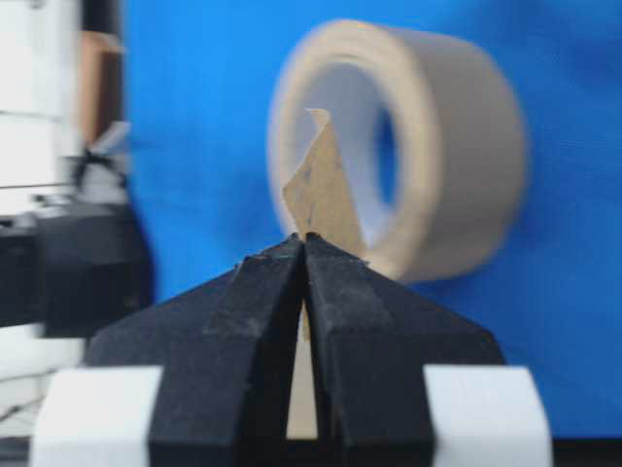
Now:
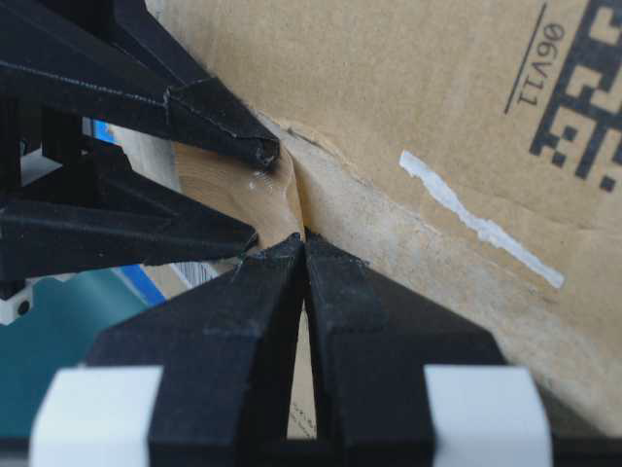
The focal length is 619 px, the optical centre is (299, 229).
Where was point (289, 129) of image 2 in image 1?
out of view
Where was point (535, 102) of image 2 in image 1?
out of view
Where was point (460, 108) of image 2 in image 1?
out of view
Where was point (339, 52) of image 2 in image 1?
out of view
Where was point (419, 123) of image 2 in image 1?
out of view
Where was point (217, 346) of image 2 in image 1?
on the gripper
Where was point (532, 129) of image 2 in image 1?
out of view
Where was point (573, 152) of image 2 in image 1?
out of view
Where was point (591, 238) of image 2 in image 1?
out of view
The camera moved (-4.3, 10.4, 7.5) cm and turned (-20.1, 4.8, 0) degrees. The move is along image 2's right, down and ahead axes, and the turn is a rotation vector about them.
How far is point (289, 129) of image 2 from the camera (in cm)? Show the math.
Same point in image 1: out of view, so can't triangulate
Estimated depth ≈ 16.3 cm
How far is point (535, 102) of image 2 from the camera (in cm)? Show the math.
Same point in image 1: out of view, so can't triangulate
Estimated depth ≈ 10.7 cm
